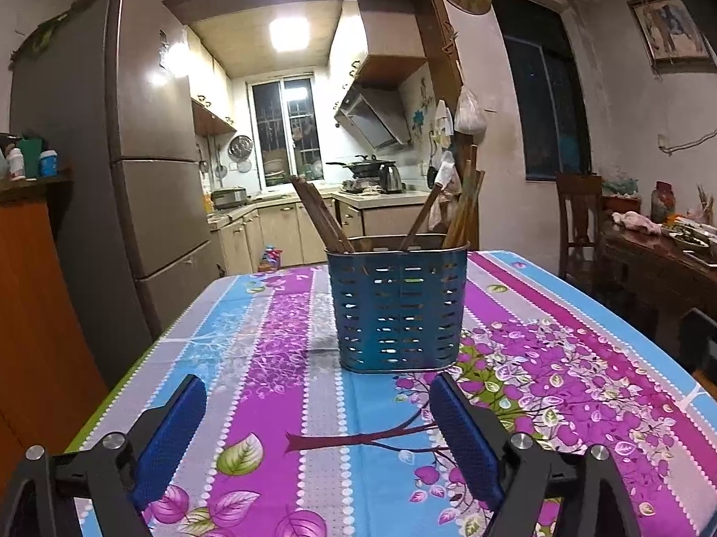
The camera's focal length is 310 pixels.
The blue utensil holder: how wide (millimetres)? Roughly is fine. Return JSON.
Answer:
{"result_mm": 143}
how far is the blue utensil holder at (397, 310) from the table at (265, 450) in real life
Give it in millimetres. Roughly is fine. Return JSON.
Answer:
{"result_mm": 191}
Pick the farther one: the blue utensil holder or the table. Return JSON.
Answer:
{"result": "blue utensil holder"}
